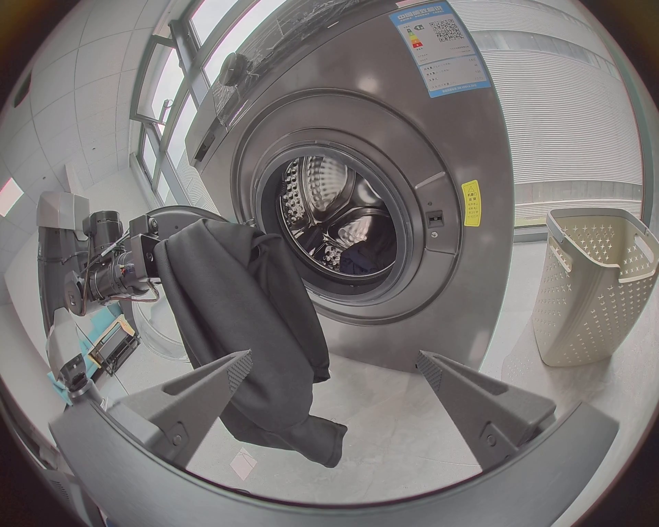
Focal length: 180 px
Along the viewing direction, how far away is the surface at 394,106? (in centimeters) Digits only.
=> 14.9
Distance of the surface at 196,144 relative to the surface at 489,311? (in centimeters) Digits only.
=> 67.9
Can you tell how far the surface at 428,295 is from the camera? (in centimeters) Digits only.
=> 27.8
Ranking the surface at 489,311 and the surface at 196,144 by distance from the camera, which comes out farther?
=> surface at 196,144
How far is it from the surface at 414,261 over to the surface at 276,150? (in centimeters) Digits only.
=> 28.0
